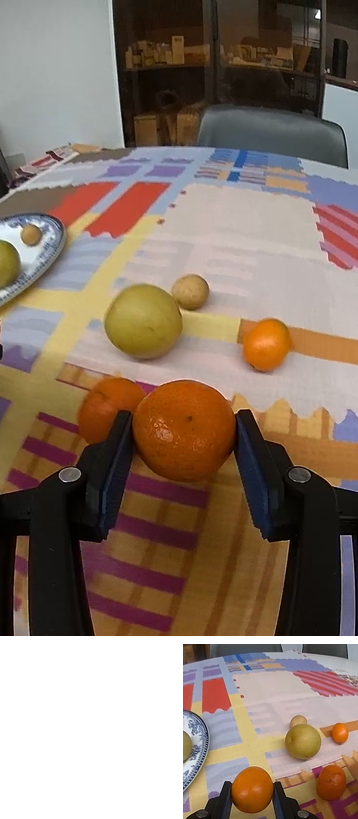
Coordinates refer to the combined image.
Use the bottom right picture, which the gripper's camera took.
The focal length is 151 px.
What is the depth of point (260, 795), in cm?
9.5
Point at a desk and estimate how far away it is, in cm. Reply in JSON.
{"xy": [278, 696], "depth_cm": 32.2}
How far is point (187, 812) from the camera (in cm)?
15.8
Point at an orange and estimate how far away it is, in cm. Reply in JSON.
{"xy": [253, 789], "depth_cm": 9.5}
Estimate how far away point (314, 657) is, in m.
0.595
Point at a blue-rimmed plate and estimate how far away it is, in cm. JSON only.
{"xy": [202, 737], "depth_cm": 22.2}
